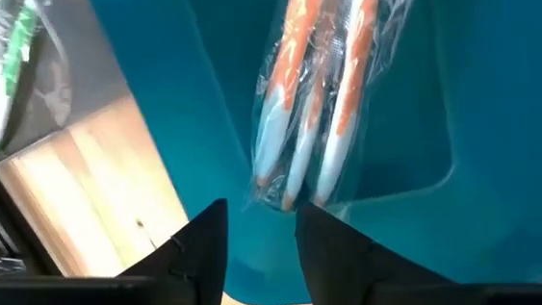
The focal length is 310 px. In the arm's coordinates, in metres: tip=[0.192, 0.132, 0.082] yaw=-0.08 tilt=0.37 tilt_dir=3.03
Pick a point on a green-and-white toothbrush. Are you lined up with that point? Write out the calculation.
Green-and-white toothbrush: pixel (25, 25)
Where the gripper would land: (294, 171)
Error right in the image ≈ -0.164 m
Error up in the image ≈ 0.074 m
Image right, in the arm's axes = (cos(yaw), sin(yaw)) = (cos(-0.08), sin(-0.08)) = (0.997, -0.080)
Image up, in the arm's axes = (-sin(yaw), cos(yaw)) = (0.080, 0.997)
Move = error right × image right + error up × image up = -0.164 × (0.997, -0.080) + 0.074 × (0.080, 0.997) = (-0.158, 0.087) m
New position = tip + move = (0.192, 0.132) + (-0.158, 0.087) = (0.034, 0.219) m
Length of the move = √((-0.158)² + 0.087²) = 0.180 m
Lined up (within 0.02 m)? 0.180 ≥ 0.02, so no
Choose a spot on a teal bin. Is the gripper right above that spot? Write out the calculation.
Teal bin: pixel (429, 91)
Where the gripper would land: (294, 171)
Error right in the image ≈ 0.058 m
Error up in the image ≈ 0.038 m
Image right, in the arm's axes = (cos(yaw), sin(yaw)) = (cos(-0.08), sin(-0.08)) = (0.997, -0.080)
Image up, in the arm's axes = (-sin(yaw), cos(yaw)) = (0.080, 0.997)
Move = error right × image right + error up × image up = 0.058 × (0.997, -0.080) + 0.038 × (0.080, 0.997) = (0.061, 0.033) m
New position = tip + move = (0.192, 0.132) + (0.061, 0.033) = (0.253, 0.165) m
Length of the move = √(0.061² + 0.033²) = 0.069 m
Lined up (within 0.02 m)? 0.069 ≥ 0.02, so no
